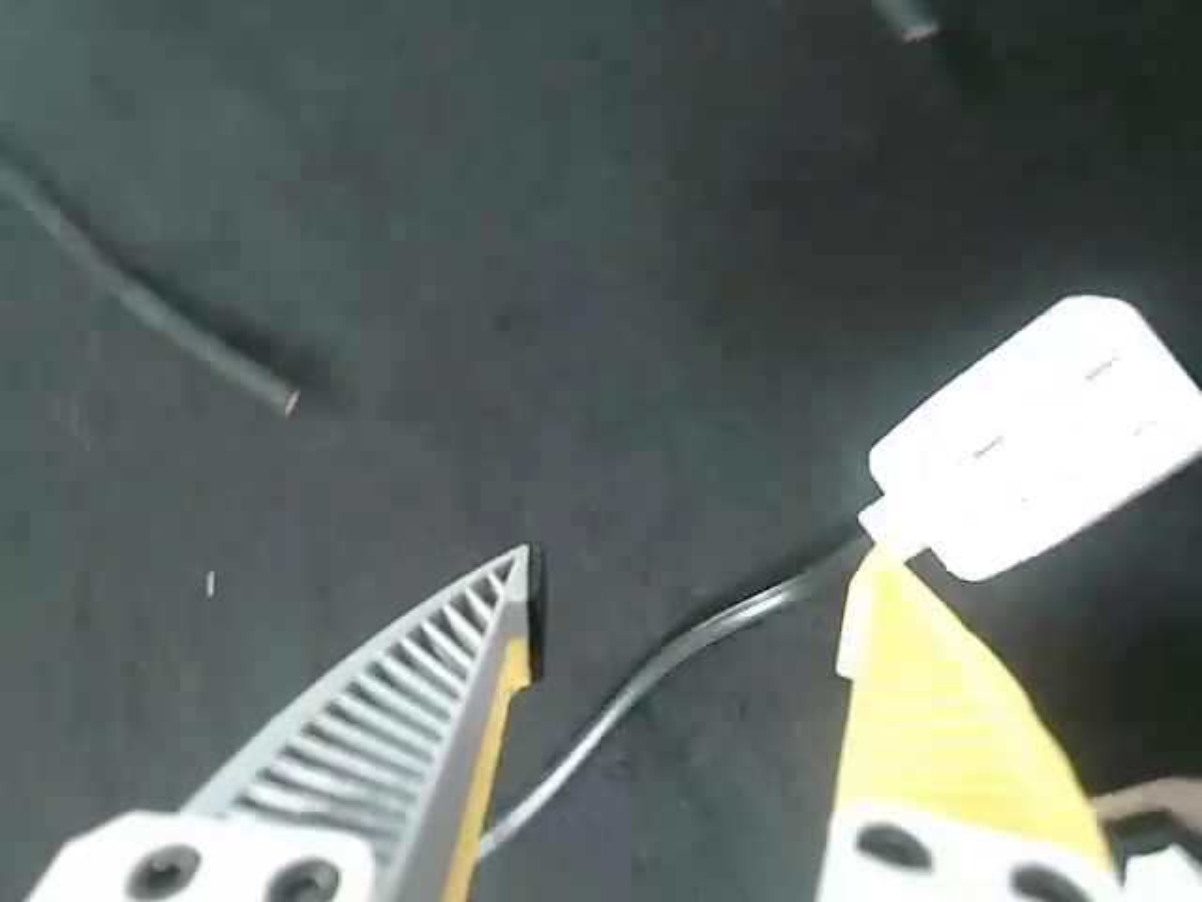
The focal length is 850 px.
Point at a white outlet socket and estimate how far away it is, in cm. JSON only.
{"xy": [1043, 461], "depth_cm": 16.4}
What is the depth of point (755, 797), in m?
0.194
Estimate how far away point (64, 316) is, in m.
0.214
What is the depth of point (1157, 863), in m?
0.164
